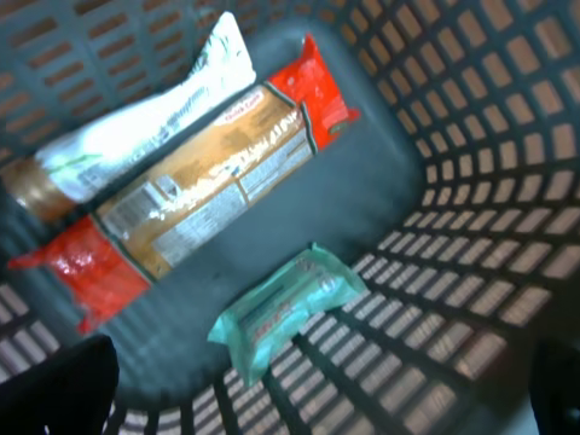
In the photo, the basket at [499, 197] appears, relative to the red-ended packet at [126, 245], more to the right.
The vertical direction in the picture that takes the green packet at [313, 284] to the basket at [499, 197] is up.
For the green packet at [313, 284] to get to the red-ended packet at [126, 245], it must be dragged across the image to the left.
